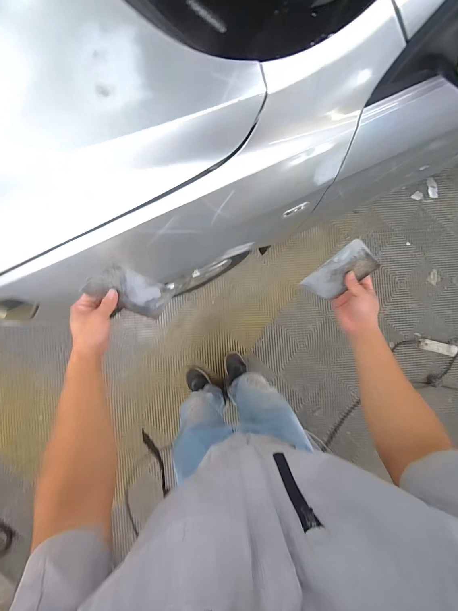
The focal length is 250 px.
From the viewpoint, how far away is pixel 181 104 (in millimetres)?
372

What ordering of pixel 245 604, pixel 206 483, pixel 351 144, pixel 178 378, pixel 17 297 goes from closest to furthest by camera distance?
pixel 245 604, pixel 206 483, pixel 351 144, pixel 17 297, pixel 178 378

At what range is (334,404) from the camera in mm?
1317

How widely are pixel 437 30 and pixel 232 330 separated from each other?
1.15 m

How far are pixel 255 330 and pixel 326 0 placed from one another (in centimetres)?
113.8

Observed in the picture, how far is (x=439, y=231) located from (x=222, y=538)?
174.9cm

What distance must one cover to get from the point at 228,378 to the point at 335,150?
3.598 feet

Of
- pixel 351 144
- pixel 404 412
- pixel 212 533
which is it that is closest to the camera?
pixel 212 533

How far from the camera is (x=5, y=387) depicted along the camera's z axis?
129.9 cm

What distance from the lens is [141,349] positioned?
130.7 cm

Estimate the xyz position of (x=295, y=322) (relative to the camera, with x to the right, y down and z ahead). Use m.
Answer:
(0.355, 0.092, 1.329)

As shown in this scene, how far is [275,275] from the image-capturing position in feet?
4.33

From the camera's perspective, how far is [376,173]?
0.59 metres

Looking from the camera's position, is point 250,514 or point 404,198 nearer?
point 250,514

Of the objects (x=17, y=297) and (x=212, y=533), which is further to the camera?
(x=17, y=297)

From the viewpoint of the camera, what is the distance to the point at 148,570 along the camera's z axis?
0.20 m

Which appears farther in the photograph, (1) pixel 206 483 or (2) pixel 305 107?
(2) pixel 305 107

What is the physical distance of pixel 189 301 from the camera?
1.30m

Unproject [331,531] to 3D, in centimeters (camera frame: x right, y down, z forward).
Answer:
(9.1, 20.1, 22.2)

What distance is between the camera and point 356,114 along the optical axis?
0.41m

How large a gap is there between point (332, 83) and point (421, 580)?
56.6cm

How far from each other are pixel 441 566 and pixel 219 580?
0.15 metres

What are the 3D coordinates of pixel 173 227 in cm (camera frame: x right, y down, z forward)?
(-11.2, -15.9, 50.6)
